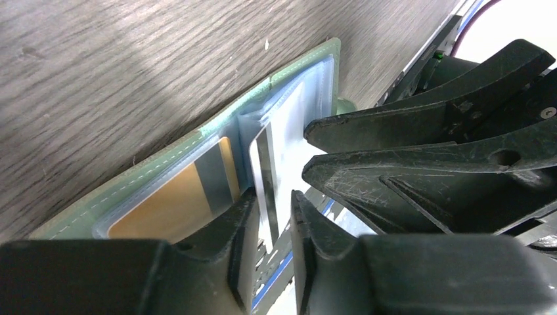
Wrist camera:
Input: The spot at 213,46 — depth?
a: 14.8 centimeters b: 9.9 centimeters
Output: b: 9.9 centimeters
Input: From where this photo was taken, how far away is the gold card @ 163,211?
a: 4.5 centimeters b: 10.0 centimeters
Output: b: 10.0 centimeters
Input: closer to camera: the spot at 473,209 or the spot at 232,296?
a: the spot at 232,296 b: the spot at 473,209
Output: a: the spot at 232,296
